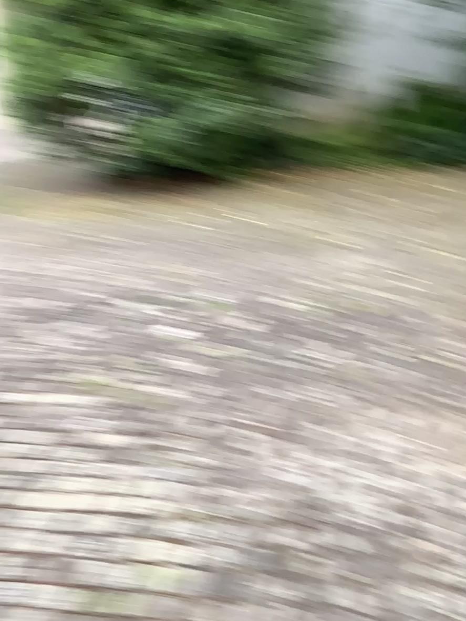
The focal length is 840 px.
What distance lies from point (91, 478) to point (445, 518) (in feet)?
3.79

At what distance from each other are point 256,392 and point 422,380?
2.15ft

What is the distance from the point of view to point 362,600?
7.18ft

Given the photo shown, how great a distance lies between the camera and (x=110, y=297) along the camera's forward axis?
4.73 metres

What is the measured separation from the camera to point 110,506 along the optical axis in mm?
2705

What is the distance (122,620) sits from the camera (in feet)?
7.19

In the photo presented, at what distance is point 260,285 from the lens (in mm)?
4724

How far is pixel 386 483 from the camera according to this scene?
2696 mm

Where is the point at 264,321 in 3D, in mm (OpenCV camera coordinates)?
(155, 52, 4199)

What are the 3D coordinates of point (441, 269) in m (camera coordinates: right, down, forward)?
(1.18, -0.23, 4.80)

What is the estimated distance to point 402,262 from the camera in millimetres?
4989

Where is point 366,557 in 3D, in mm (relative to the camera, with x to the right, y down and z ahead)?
(360, 665, 2353)

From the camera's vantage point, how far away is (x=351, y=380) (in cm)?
346

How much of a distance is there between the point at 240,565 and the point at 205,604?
0.58 ft

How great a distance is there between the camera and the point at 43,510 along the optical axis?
2713 millimetres
